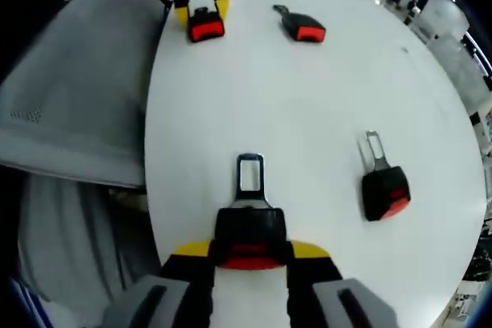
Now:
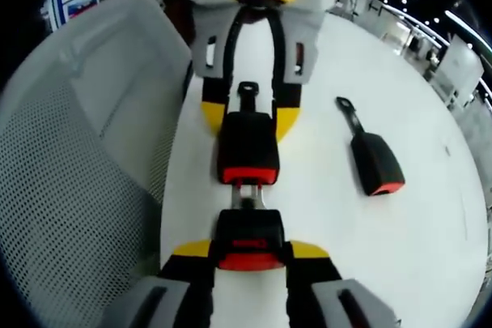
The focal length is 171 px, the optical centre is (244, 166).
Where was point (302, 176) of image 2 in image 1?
[243, 35]
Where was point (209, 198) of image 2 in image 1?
[183, 53]
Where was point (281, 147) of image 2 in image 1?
[226, 24]
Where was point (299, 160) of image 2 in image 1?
[241, 30]
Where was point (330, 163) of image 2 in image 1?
[264, 29]
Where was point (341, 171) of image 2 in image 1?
[273, 32]
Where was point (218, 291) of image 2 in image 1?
[189, 93]
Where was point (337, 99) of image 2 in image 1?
[275, 6]
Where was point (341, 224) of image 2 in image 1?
[275, 52]
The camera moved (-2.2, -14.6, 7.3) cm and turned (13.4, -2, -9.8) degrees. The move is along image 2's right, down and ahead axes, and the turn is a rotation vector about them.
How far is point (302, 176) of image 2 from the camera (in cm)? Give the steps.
Match in image 1: (243, 35)
Lens distortion: too large to triangulate
Depth by eye ~ 15.8 cm
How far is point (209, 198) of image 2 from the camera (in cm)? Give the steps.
Match in image 1: (183, 53)
Lens distortion: too large to triangulate
Depth by eye ~ 14.6 cm
